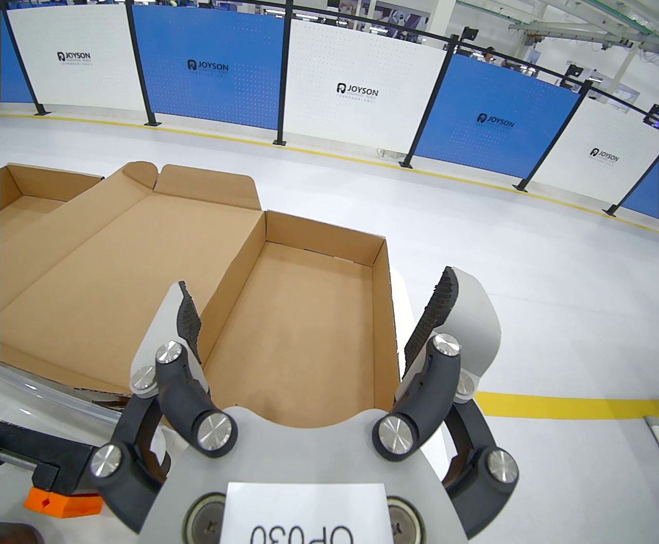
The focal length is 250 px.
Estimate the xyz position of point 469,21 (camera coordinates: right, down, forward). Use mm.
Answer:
(1753, -2802, 2545)

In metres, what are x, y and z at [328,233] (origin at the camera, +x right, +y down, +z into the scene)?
(0.016, -0.053, 0.410)

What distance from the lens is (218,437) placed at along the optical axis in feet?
0.183

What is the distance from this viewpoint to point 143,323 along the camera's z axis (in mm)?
246

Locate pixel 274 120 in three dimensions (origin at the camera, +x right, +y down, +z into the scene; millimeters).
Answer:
(-378, -1278, 2147)

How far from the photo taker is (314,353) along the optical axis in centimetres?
31.2

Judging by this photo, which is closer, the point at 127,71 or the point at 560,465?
the point at 560,465

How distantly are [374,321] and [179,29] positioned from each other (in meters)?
2.620

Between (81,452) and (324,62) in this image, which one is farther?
(324,62)

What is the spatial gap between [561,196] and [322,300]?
132.12 inches

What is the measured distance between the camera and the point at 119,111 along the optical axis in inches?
89.43

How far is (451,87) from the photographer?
1.776 m

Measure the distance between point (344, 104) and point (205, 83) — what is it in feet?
3.861

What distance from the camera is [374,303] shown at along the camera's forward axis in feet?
1.228

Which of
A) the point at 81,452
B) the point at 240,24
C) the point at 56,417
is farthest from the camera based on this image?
the point at 240,24

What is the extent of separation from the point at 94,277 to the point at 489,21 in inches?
167.02

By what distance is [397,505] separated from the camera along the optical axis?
0.161 feet

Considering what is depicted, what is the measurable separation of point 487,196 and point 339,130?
1.430 metres

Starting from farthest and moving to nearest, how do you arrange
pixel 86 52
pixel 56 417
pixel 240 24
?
pixel 86 52 > pixel 240 24 > pixel 56 417

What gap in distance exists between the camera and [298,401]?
27.0 centimetres

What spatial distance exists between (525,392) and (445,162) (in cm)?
198.7

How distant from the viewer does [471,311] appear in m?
0.086

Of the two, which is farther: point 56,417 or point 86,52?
point 86,52
